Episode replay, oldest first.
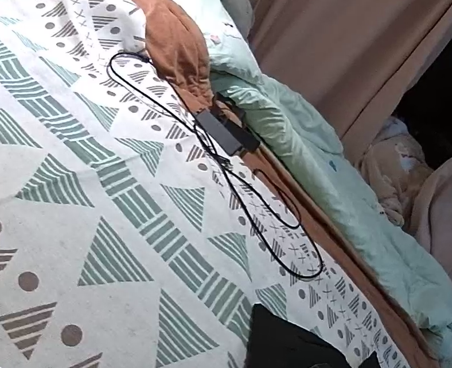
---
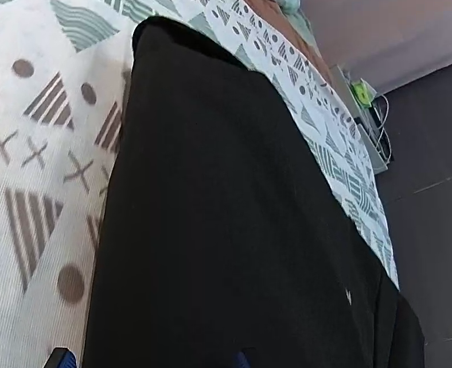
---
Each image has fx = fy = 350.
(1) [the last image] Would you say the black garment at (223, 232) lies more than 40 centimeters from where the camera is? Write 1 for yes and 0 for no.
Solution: 0
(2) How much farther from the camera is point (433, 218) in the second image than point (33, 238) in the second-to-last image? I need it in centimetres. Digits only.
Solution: 124.7
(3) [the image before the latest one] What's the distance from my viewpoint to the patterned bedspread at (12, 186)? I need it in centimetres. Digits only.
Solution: 23.5
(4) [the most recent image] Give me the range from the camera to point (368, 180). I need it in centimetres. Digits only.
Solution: 81.4
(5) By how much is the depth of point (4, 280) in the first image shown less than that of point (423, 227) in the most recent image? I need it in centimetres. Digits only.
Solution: 130.0
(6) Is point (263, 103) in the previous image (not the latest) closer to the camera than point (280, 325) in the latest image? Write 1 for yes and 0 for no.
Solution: 0
